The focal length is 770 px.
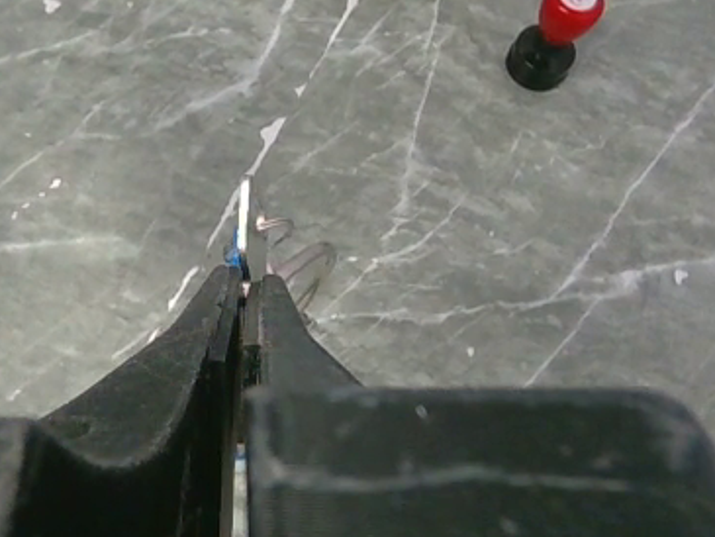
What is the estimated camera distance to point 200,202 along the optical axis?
1.496 ft

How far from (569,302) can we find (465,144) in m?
0.12

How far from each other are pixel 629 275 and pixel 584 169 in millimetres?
72

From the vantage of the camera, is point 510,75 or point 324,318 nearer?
point 324,318

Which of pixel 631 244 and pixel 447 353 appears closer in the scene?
pixel 447 353

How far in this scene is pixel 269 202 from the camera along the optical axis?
462 mm

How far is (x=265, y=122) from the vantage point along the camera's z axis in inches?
18.92

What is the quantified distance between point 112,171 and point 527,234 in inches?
10.05

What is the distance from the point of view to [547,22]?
1.530ft

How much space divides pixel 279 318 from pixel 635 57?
0.49 metres

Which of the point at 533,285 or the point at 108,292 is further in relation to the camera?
the point at 533,285

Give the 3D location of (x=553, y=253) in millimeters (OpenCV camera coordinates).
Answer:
(116, -10, 477)

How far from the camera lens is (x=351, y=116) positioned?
490mm

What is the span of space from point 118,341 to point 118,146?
12.4 centimetres

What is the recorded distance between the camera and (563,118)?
0.51 meters

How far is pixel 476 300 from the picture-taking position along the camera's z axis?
460 mm

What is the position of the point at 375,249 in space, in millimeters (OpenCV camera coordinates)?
(10, -12, 462)

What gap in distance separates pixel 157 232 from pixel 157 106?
8.6cm

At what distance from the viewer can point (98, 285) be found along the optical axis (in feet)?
1.41

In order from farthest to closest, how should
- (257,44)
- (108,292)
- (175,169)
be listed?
(257,44) > (175,169) > (108,292)

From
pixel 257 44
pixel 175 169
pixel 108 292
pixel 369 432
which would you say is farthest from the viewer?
pixel 257 44

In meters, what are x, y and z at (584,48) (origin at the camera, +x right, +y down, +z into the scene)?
(0.155, -0.152, 0.534)

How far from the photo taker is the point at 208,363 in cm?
10.0
